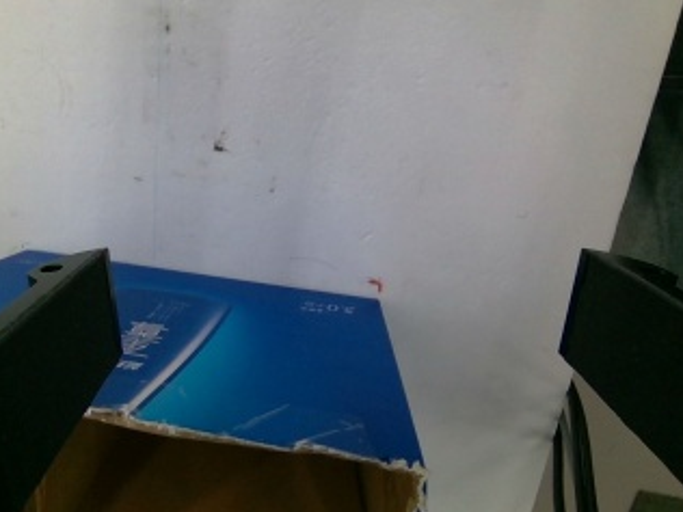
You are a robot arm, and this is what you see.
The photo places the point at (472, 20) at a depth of 28 centimetres.
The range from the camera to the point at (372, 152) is 30 centimetres.
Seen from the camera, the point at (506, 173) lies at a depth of 30 centimetres.
